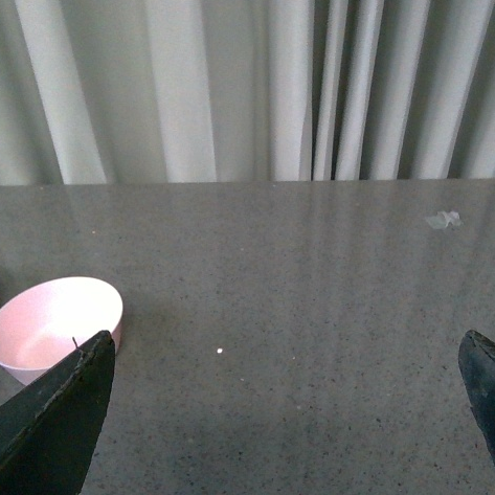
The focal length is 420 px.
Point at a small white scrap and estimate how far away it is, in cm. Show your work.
Position in the image: (439, 222)
Endpoints: (426, 220), (460, 220)
Apparent span = 460 - 426 = 34 px
Physical span ≈ 5.3 cm
Depth = focal length × physical span / apparent span = 420 × 5.3 / 34 = 65.5 cm
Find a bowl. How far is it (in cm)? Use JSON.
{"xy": [58, 314], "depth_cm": 43.2}
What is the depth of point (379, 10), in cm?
55.8
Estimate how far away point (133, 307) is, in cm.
46.3
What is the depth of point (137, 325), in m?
0.436
